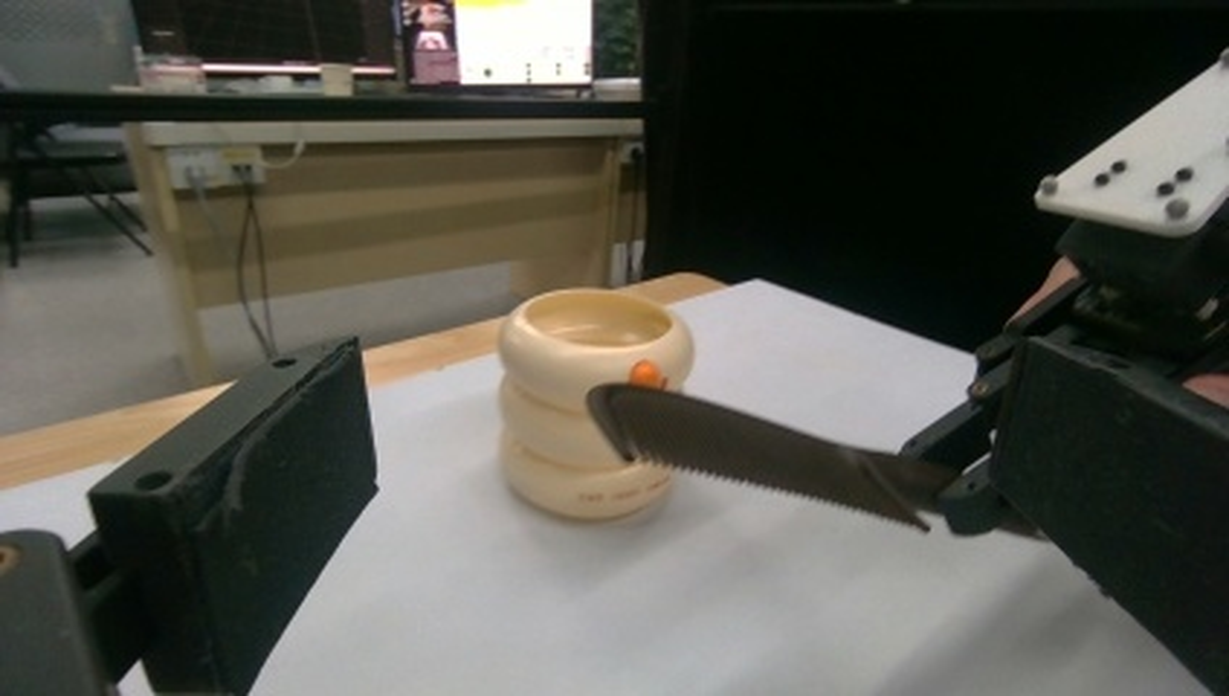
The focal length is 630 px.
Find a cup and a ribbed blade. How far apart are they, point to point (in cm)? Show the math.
Cup: at (557, 471), depth ≈ 32.2 cm
Ribbed blade: at (668, 427), depth ≈ 17.5 cm
Difference across the image ≈ 6.0 cm
Depth difference = 32.2 − 17.5 = 14.7 cm
Distance = √(difference across the image² + depth difference²) = √(6.0² + 14.7²) = 15.9 cm
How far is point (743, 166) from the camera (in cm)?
151.9
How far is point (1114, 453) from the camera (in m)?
0.076
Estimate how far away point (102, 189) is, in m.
2.852
